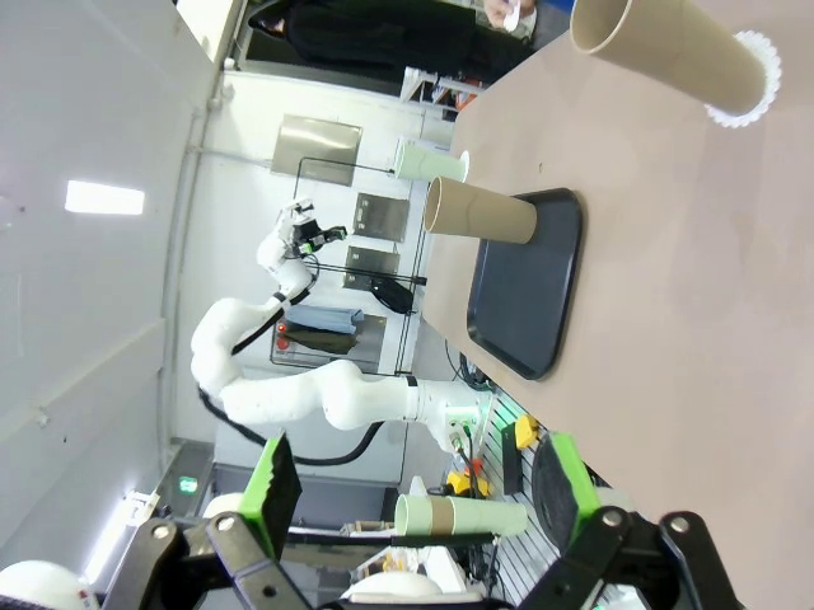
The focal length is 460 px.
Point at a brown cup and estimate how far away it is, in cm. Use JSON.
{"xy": [459, 209], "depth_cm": 63.0}
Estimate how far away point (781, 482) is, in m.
0.231
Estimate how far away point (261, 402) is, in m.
1.016
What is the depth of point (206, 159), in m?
4.013
